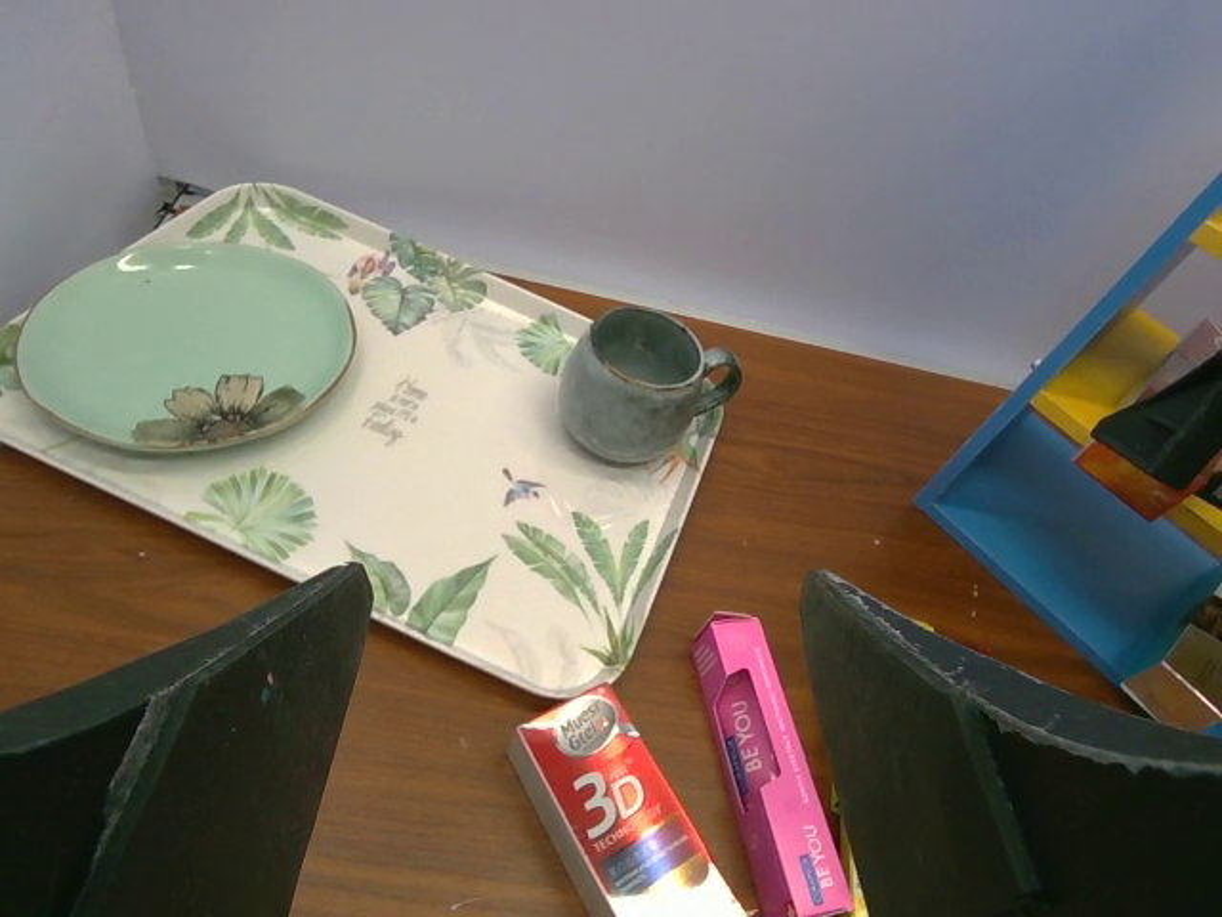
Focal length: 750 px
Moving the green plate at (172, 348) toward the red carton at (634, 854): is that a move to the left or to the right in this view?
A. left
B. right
B
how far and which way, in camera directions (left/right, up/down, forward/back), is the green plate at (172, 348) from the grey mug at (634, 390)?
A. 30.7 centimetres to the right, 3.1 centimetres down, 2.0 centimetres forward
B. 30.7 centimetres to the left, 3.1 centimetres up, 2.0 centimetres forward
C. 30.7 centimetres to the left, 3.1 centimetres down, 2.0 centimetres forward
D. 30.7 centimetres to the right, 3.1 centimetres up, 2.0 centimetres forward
B
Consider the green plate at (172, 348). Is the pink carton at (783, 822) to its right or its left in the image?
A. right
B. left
A
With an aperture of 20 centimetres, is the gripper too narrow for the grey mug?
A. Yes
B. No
B
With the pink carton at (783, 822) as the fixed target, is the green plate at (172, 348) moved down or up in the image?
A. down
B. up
A
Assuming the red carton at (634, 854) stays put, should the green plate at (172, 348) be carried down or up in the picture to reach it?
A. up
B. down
B
